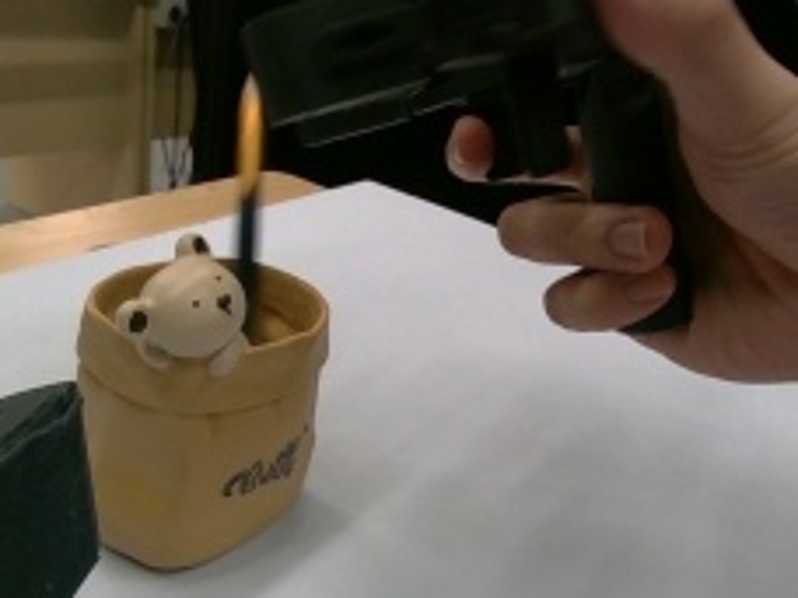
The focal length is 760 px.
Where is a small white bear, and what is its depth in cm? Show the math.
Position in the image: (180, 316)
Opposite edges: (151, 365), (233, 273)
Size in the image = sqrt((233 - 151)**2 + (365 - 273)**2) = 123 px
Real size ~ 3.3 cm
Distance = focal length * real size / size in the image = 760 * 3.3 / 123 = 20.4 cm
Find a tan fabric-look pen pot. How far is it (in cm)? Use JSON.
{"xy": [201, 438], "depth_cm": 21.9}
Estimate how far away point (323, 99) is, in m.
0.176
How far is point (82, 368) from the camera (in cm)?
22.6
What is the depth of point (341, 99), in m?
0.177
